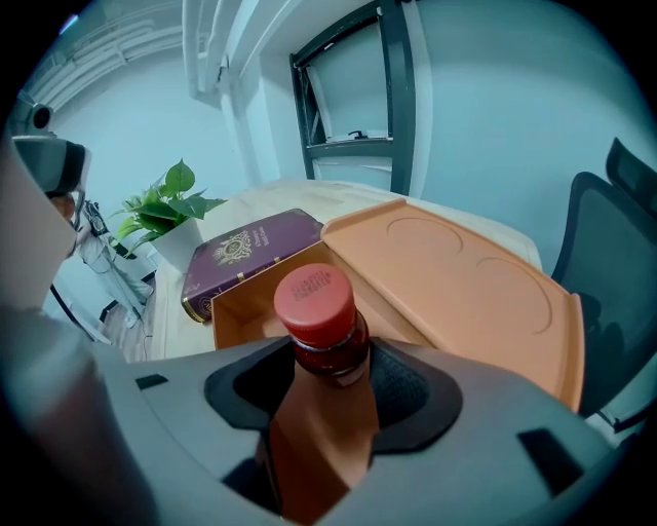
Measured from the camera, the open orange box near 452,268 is 11.1 cm away.
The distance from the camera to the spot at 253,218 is 44.6 cm.
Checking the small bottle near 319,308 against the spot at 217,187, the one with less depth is the small bottle near 319,308.
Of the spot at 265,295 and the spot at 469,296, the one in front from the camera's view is the spot at 469,296.
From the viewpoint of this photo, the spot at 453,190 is 60.3 cm away.
